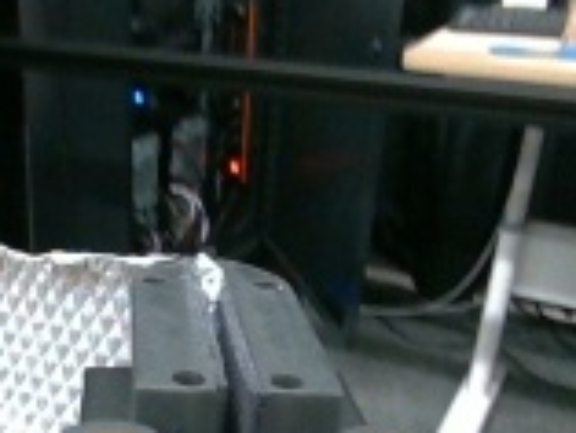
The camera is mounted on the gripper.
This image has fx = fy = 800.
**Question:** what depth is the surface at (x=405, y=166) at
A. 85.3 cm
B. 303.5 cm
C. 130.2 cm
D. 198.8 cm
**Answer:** D. 198.8 cm

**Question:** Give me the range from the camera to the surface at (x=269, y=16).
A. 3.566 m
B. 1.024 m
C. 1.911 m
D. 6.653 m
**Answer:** C. 1.911 m

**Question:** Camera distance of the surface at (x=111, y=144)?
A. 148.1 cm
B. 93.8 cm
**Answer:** A. 148.1 cm

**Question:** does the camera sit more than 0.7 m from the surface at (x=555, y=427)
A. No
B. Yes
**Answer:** B. Yes

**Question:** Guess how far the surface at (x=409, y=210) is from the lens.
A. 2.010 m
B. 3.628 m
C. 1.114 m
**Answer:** A. 2.010 m

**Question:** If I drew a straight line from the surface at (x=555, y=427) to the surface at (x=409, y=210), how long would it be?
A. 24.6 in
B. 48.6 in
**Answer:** A. 24.6 in

